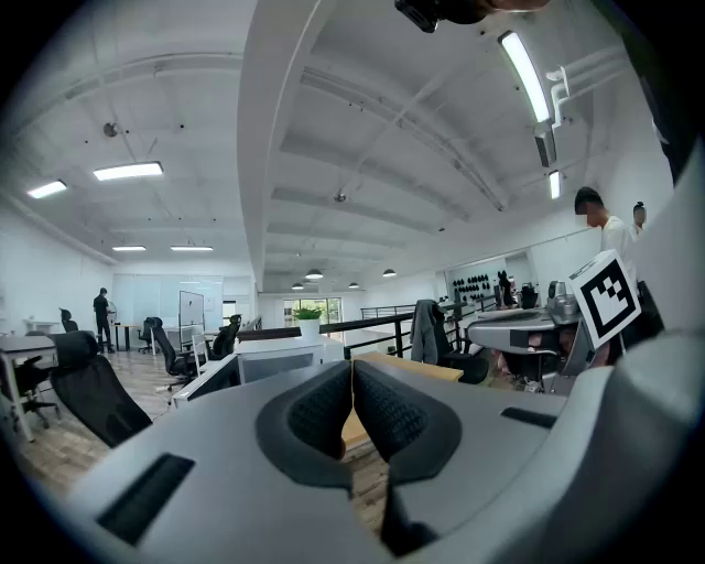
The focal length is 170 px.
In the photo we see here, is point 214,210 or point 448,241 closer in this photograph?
point 214,210

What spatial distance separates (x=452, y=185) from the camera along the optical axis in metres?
3.42

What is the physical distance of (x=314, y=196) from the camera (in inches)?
145.59

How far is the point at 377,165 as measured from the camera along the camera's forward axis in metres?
2.88

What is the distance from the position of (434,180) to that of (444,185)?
0.39m

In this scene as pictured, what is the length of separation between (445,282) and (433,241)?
6.134 ft

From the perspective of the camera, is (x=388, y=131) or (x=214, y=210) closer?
(x=388, y=131)

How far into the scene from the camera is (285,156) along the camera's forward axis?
7.987 feet

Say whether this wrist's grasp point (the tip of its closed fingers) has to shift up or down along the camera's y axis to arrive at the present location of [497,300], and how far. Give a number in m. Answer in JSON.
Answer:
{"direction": "down", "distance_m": 0.580}

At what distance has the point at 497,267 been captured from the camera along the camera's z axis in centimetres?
567.4

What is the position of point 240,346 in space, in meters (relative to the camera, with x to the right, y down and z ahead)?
(-0.507, 0.300, 0.646)

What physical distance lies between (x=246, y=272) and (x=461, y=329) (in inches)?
246.10

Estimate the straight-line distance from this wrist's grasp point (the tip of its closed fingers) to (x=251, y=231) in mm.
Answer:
2345

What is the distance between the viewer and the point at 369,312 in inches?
266.09

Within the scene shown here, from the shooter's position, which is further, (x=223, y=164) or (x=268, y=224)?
(x=268, y=224)

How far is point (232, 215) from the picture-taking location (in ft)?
12.14

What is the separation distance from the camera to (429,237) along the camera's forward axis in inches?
252.28

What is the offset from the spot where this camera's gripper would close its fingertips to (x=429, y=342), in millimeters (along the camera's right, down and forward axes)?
(760, 564, 1420)

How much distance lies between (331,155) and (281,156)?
0.88 metres

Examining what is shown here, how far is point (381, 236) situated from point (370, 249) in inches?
34.94

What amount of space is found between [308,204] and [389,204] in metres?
2.12

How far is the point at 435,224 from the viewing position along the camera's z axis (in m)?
5.48

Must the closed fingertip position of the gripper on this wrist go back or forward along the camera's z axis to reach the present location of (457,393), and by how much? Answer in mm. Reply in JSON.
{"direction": "back", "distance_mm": 55}

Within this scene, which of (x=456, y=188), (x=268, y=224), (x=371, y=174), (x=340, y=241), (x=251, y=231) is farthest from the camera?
(x=340, y=241)

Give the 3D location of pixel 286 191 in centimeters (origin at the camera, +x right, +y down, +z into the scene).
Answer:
(-147.7, -202.7, 336.7)

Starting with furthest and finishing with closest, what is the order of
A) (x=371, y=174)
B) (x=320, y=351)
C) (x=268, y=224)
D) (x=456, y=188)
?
(x=268, y=224)
(x=456, y=188)
(x=371, y=174)
(x=320, y=351)

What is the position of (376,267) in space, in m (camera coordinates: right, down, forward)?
(1.093, -0.620, 7.580)
